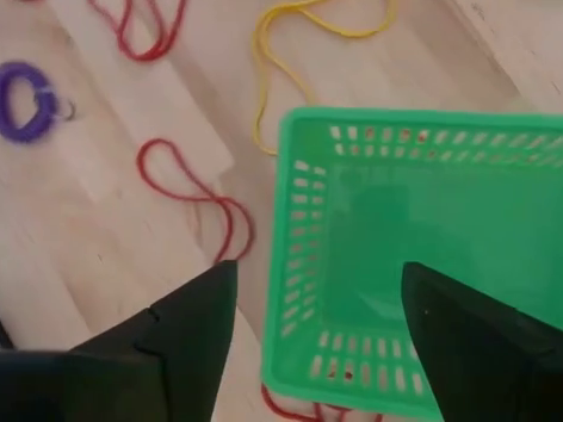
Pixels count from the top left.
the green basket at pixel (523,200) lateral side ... right
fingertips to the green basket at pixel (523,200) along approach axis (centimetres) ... 8
